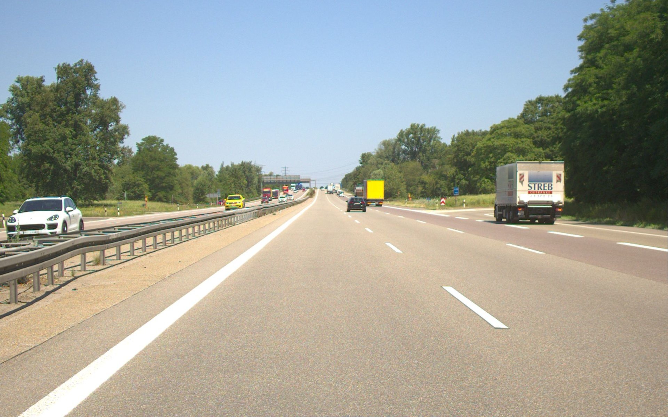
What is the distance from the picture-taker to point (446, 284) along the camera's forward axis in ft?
66.9

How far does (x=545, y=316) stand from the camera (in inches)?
592

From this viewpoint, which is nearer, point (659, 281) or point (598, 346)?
point (598, 346)

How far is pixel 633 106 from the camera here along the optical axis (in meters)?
74.8

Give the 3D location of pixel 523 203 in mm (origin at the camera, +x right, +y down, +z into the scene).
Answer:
(10547, -66, 65556)

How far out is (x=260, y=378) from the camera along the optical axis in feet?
32.4

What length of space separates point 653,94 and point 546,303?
199 feet

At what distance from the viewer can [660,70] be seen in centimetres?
7068

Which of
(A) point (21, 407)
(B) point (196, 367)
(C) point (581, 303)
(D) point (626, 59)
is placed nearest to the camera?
(A) point (21, 407)

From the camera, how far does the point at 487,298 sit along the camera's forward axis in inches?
698

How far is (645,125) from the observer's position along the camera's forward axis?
74113mm

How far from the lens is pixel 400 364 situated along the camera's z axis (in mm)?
10692

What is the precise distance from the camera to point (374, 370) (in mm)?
10315

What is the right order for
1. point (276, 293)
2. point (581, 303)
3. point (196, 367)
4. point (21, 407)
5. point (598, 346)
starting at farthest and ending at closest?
point (276, 293) > point (581, 303) > point (598, 346) > point (196, 367) > point (21, 407)

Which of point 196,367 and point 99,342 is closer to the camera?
point 196,367

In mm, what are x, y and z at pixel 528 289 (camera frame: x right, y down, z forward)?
(3194, 1376, 19374)

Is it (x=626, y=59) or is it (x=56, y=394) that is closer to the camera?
(x=56, y=394)

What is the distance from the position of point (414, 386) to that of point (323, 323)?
472 cm

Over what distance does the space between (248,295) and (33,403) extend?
30.7ft

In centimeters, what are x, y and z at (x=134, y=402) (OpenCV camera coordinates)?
(-145, 145, 877)

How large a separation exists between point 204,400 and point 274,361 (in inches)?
82.8

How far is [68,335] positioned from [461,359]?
4317 mm

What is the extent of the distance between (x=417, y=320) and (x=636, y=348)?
316 centimetres
